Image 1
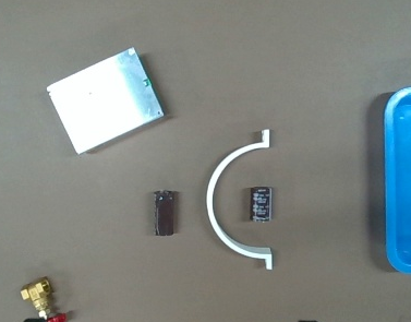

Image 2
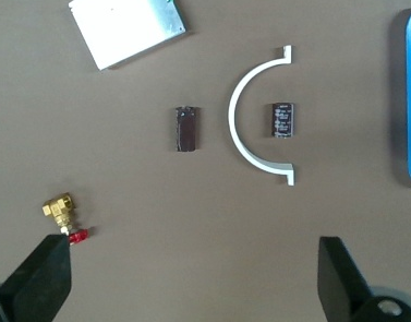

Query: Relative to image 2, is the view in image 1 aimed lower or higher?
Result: higher
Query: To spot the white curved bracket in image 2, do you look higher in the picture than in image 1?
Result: yes
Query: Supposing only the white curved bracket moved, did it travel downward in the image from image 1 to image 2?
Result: no
